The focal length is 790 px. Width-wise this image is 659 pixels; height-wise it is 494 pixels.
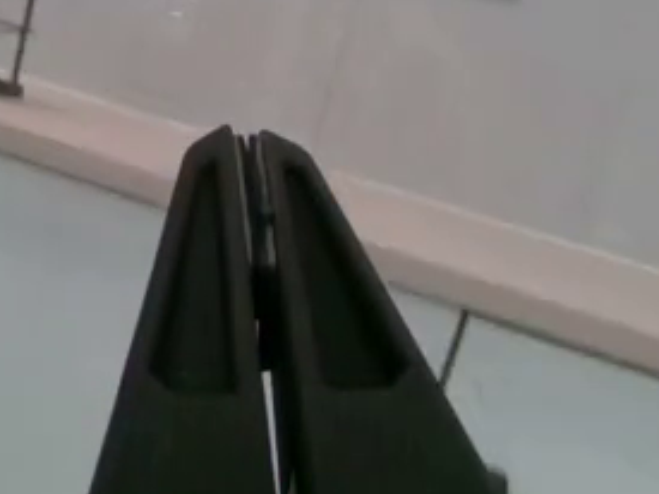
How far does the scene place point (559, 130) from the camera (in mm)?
1034

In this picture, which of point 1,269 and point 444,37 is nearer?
point 1,269

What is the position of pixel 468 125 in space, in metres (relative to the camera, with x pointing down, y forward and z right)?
(-0.158, 1.046, 0.175)

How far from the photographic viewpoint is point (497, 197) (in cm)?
105.2

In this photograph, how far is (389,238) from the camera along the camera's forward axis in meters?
0.51

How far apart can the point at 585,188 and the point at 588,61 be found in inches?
6.22

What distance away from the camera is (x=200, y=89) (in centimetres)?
108.8

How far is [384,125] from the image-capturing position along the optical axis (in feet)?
3.48

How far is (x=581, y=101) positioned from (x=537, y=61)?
0.238 feet

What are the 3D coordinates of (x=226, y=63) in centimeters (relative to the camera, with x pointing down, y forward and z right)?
(-25.7, 107.7, -14.5)

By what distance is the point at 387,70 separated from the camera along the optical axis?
3.446 ft

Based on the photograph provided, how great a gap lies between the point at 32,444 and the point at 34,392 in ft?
0.12

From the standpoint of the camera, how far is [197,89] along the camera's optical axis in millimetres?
1087

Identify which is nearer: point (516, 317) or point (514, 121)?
point (516, 317)

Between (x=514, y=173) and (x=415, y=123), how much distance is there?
0.453 feet

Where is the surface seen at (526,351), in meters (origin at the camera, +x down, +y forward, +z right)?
(0.058, 0.477, 0.109)

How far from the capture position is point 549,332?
47.1 centimetres

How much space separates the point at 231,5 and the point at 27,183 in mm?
640

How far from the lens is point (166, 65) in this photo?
1.09 m

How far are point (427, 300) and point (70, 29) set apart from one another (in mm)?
841

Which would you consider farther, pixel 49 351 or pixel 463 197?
pixel 463 197
